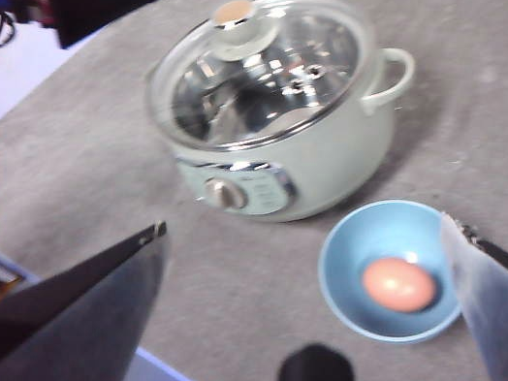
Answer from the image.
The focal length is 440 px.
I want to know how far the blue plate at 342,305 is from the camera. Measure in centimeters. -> Around 35.1 centimeters
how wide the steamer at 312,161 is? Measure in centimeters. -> Around 23.8 centimeters
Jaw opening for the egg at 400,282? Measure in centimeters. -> Around 4.0 centimeters
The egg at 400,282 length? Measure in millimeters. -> Around 58 millimeters
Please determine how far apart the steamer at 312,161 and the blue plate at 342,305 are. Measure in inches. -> Around 4.8 inches
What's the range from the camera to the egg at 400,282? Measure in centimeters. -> Around 35.4 centimeters
